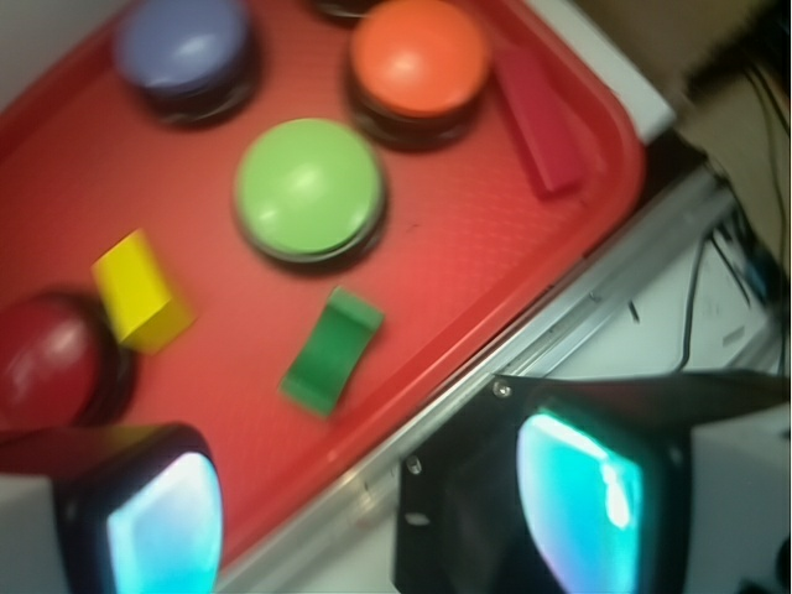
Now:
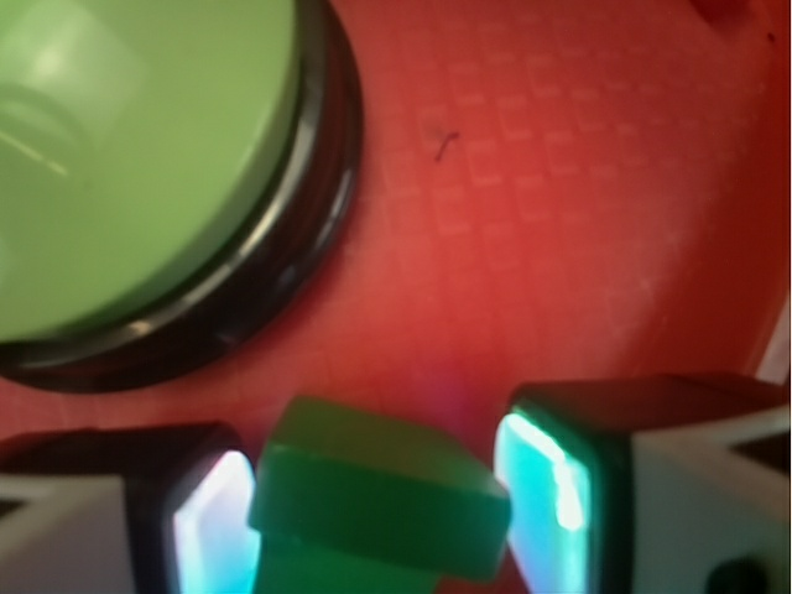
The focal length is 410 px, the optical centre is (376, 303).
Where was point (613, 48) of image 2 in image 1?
[484, 205]
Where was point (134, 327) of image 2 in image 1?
[316, 257]
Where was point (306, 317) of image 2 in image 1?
[354, 270]
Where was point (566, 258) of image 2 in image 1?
[442, 273]
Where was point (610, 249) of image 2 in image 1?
[459, 274]
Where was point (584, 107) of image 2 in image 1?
[465, 224]
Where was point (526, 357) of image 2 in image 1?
[420, 301]
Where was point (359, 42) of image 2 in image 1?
[394, 186]
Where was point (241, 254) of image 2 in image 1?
[346, 247]
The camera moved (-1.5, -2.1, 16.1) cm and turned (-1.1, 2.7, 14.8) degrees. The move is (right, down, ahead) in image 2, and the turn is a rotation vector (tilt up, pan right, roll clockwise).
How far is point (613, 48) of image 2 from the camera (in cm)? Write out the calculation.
Match in image 1: (484, 205)
Lens distortion: too large to triangulate
Depth ≈ 8.3 cm
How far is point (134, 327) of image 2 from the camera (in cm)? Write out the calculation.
Match in image 1: (316, 257)
Lens distortion: small
With the camera's turn undone = (316, 257) rotated by (1.1, -2.7, -14.8) degrees = (285, 268)
Parallax in x = 285 - 134 = 151 px
Pixels from centre = 285 - 376 = -91 px
Depth = (focal length · move right - pixels from centre · move ahead) / parallax = (410 · (-1.5) - (-91) · 16.1) / 151 = (-615 - (-1465.1)) / 151 = 850.1 / 151 = 5.6 cm
